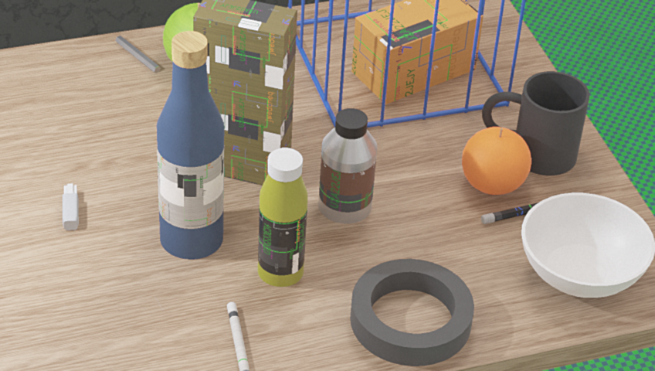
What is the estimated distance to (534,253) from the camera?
1.50 metres

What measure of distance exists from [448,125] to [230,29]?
0.992 feet

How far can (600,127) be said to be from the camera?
2978mm

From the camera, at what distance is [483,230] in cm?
153.9

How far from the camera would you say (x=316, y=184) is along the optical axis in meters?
1.58

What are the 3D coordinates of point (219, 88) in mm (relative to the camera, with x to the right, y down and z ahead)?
(-101, -91, 1504)

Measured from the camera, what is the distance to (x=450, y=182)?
1589 millimetres

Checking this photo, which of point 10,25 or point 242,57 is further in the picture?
point 10,25

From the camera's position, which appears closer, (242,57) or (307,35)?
(242,57)

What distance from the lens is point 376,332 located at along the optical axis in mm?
1401

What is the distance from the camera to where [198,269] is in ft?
4.86

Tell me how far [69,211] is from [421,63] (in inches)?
15.94

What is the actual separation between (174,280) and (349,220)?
0.18 meters

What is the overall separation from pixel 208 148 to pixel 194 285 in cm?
13.9

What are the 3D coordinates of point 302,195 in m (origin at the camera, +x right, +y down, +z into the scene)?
(-0.022, 0.009, 1.410)

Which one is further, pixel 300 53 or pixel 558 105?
pixel 300 53

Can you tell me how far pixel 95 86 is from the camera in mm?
1672
